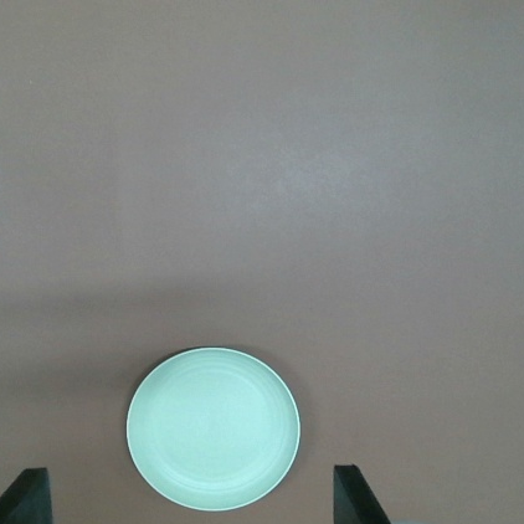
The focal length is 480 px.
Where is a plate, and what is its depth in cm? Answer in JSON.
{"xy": [214, 427], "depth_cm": 63.7}
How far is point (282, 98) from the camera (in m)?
0.574
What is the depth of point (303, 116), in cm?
57.7
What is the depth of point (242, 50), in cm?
56.5
